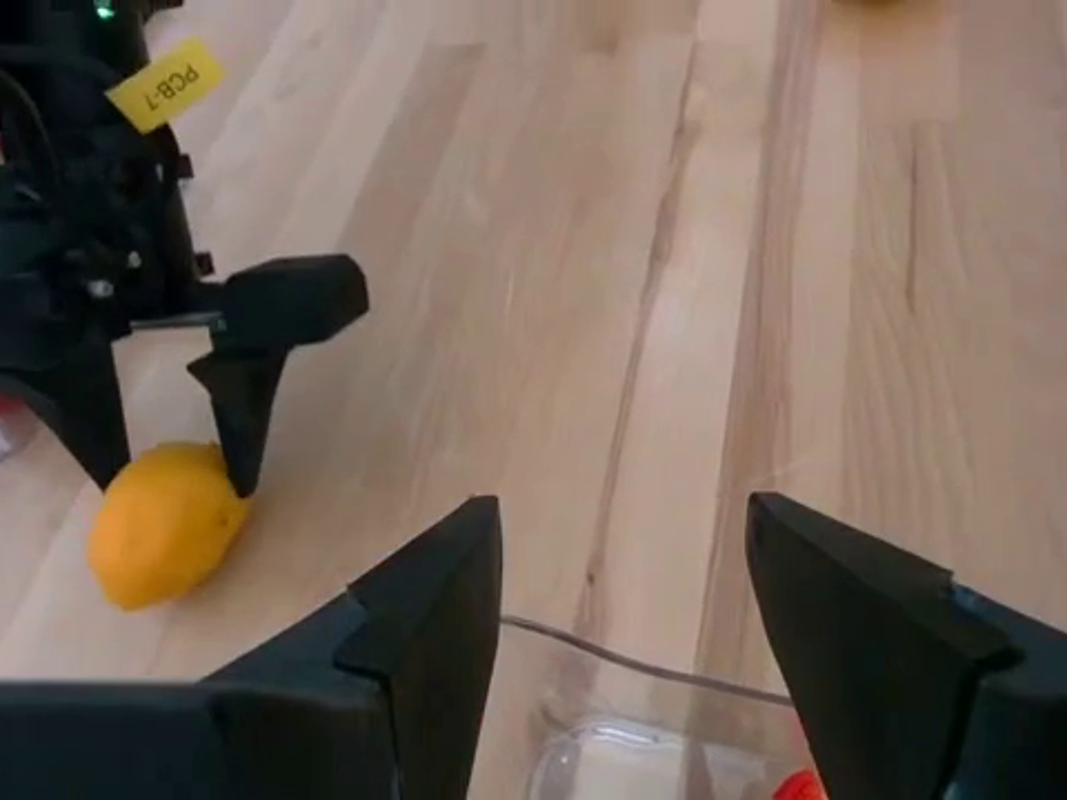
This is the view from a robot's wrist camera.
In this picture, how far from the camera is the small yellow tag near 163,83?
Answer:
26.0cm.
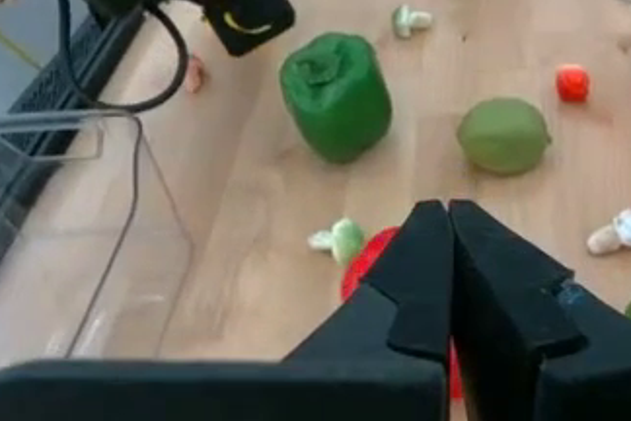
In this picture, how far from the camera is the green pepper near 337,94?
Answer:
42.0cm.
